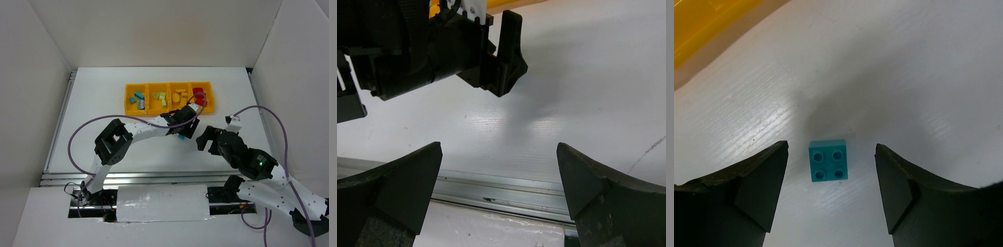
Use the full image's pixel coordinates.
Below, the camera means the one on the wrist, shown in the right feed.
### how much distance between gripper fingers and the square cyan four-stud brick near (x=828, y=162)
~1.0 in

